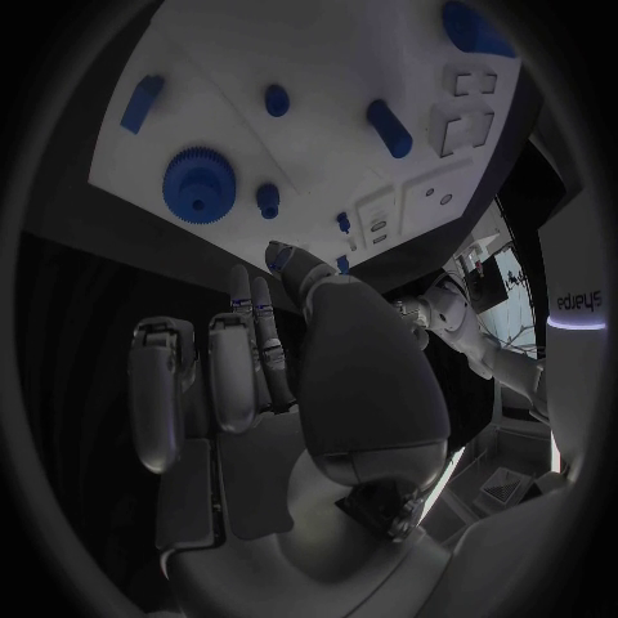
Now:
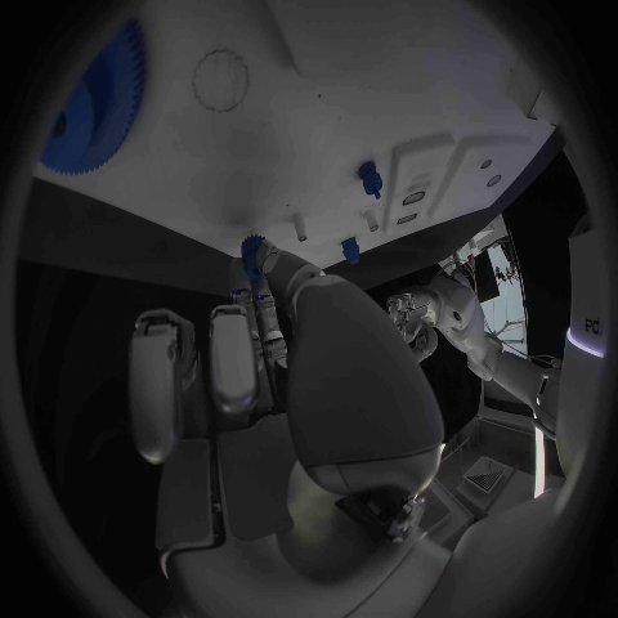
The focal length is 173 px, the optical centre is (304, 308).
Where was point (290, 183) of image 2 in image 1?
[297, 229]
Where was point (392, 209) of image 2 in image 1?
[365, 235]
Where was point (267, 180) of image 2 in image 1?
[285, 229]
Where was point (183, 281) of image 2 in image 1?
[228, 286]
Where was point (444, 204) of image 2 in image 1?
[409, 224]
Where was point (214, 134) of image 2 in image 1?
[260, 211]
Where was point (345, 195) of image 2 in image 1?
[331, 231]
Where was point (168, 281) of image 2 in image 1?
[218, 286]
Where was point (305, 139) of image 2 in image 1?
[303, 210]
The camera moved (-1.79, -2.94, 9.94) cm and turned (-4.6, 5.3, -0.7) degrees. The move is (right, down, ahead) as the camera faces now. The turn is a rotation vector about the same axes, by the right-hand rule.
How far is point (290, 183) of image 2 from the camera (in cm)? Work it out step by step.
In image 1: (297, 229)
Lens distortion: too large to triangulate
Estimated depth ≈ 10.9 cm
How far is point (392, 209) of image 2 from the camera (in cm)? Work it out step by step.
In image 1: (365, 235)
Lens distortion: too large to triangulate
Estimated depth ≈ 15.5 cm
